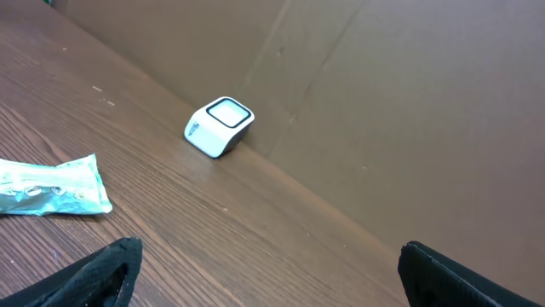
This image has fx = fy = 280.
Operator: Locate a teal packet and estimate the distance from the camera (inches). Return JSON.
Robot: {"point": [51, 189], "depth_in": 10}
Operator: how far away is pixel (474, 231) from pixel (197, 280)
I need it in inches. Roughly is fine. Return JSON.
Robot: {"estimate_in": 22}
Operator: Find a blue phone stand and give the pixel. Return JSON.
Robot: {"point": null}
